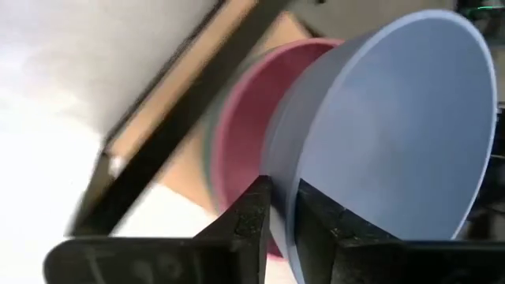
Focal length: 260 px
How far must I push the gripper forward so the fingertips line up with the blue bowl at 394,134?
(A) 47.8 cm
(B) 23.6 cm
(C) 11.6 cm
(D) 5.7 cm
Answer: D
Do you need to move left to be aligned with the blue bowl at 394,134?
(A) Yes
(B) No
Answer: B
